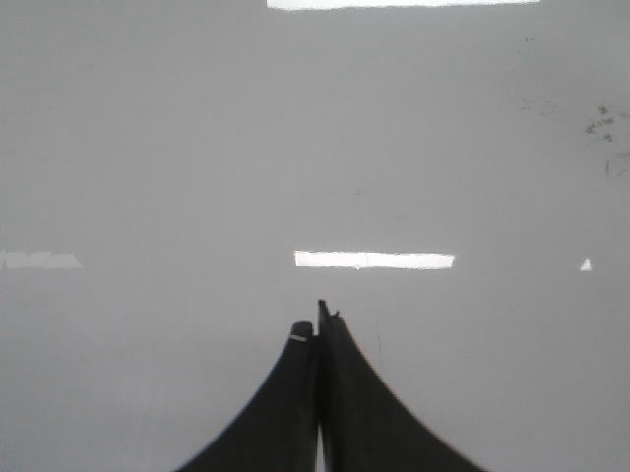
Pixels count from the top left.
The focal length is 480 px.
The spot at 161,104 appears at a camera distance of 39 cm.
The z-distance from the camera to the spot at 383,252 is 37 cm.
Straight-line distance, the spot at 442,216 to the spot at 77,418: 31 cm.
The spot at 442,216 lies at roughly 37 cm from the camera.
The camera is separated from the spot at 380,352 by 36 cm.
The spot at 77,418 lies at roughly 36 cm from the camera.
From the lens, the spot at 605,80 is about 38 cm away.
